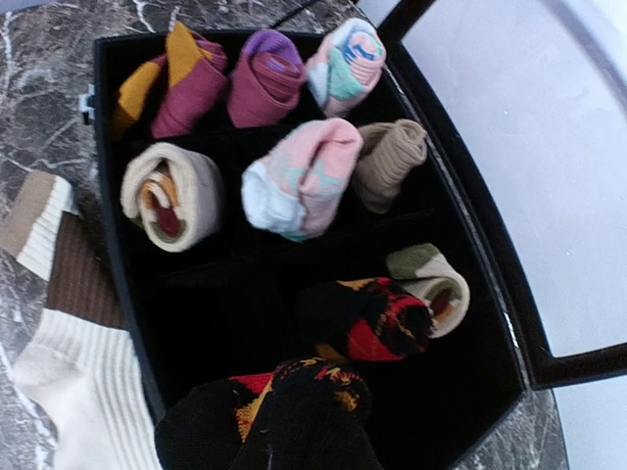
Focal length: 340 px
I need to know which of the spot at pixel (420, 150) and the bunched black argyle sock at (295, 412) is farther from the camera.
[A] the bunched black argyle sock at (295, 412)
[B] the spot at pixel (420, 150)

[B] the spot at pixel (420, 150)

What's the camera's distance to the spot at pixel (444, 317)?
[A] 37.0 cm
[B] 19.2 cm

[B] 19.2 cm

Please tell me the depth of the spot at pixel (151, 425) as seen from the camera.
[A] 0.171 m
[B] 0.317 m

[A] 0.171 m

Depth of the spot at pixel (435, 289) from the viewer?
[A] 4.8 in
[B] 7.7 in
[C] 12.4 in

[B] 7.7 in

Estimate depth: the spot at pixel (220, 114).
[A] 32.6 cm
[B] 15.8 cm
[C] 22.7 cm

[C] 22.7 cm

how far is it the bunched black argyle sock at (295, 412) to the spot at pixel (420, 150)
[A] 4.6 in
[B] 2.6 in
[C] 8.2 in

[C] 8.2 in

